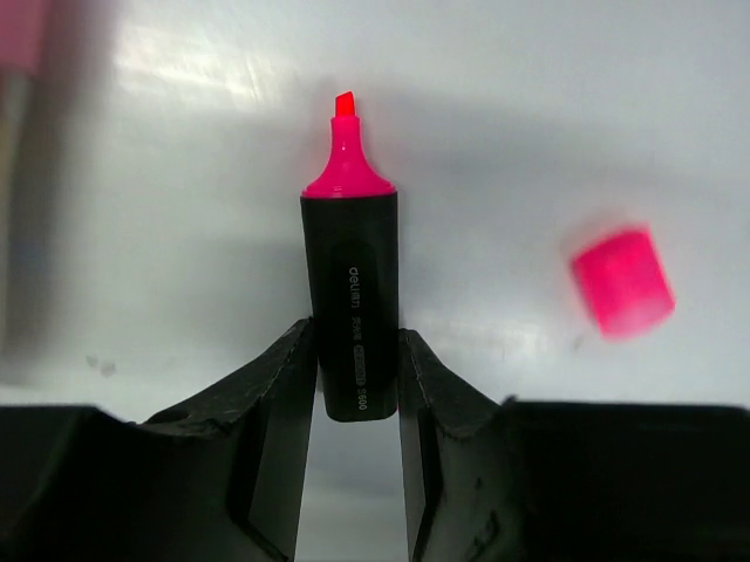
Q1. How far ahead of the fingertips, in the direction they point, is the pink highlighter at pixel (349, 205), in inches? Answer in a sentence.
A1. The forward offset of the pink highlighter at pixel (349, 205) from the gripper's fingertips along the tool axis is 0.6 inches.

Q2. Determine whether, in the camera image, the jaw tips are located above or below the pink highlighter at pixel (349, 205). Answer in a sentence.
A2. In the camera image, the jaw tips are below the pink highlighter at pixel (349, 205).

